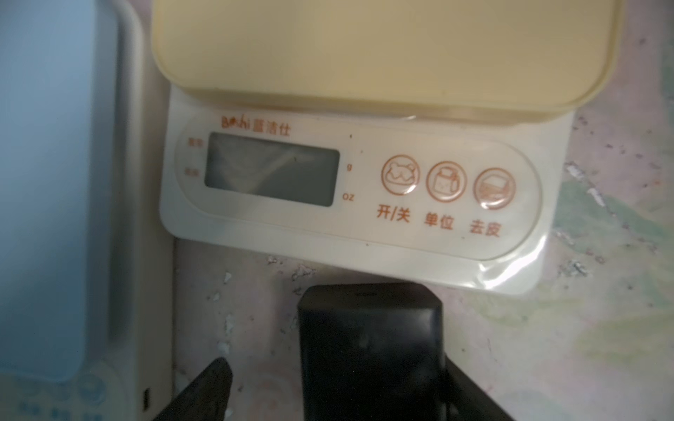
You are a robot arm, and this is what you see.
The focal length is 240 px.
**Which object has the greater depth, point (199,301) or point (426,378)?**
point (199,301)

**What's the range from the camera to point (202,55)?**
7.5 cm

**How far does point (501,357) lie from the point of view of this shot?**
9.6 cm

